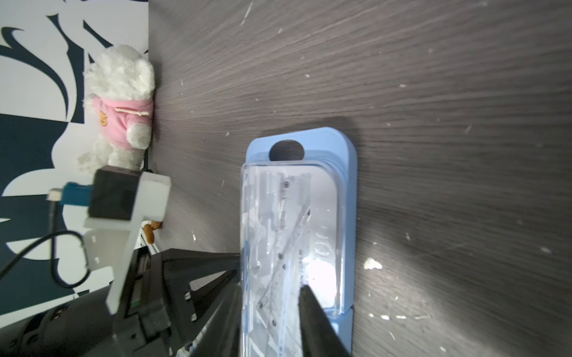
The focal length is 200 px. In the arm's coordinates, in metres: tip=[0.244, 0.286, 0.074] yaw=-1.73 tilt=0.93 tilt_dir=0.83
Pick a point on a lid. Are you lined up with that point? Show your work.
Lid: pixel (322, 216)
Where the gripper would land if lowered vertically: (328, 268)
Error right in the image ≈ -0.005 m
Error up in the image ≈ 0.029 m
Image right, in the arm's axes = (cos(yaw), sin(yaw)) = (cos(-1.73), sin(-1.73)) = (-0.159, -0.987)
Image up, in the arm's axes = (-sin(yaw), cos(yaw)) = (0.987, -0.159)
Move = error right × image right + error up × image up = -0.005 × (-0.159, -0.987) + 0.029 × (0.987, -0.159) = (0.029, 0.000) m
Target = tip + move = (0.244, 0.286) + (0.029, 0.000) = (0.273, 0.286) m
Length of the move = √(0.029² + 0.000²) = 0.029 m
Lined up (within 0.02 m)? 0.029 ≥ 0.02, so no
